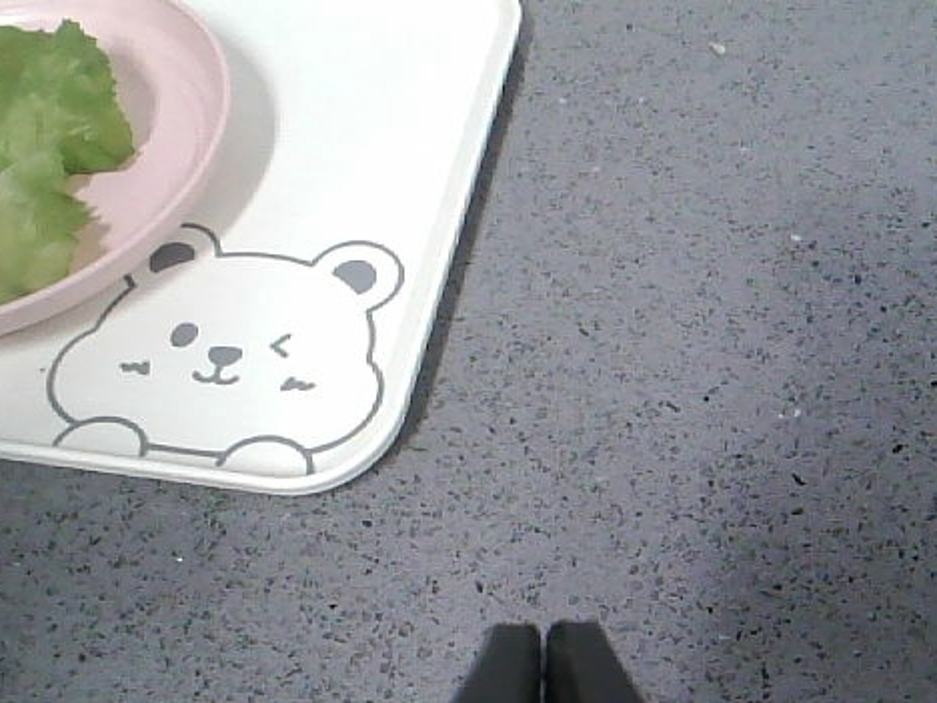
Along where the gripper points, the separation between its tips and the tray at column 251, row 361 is 22.6 cm.
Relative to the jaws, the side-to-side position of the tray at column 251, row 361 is 9.8 cm left.
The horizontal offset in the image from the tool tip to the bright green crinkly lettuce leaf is 19.9 cm left.
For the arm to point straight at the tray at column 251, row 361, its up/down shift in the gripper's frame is 2.2 cm down.
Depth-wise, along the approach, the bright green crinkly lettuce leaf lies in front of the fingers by 30.2 cm.
